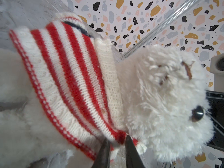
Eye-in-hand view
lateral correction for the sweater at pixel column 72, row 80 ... left by 36 millimetres
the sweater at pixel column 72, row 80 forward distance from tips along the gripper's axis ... 11 millimetres
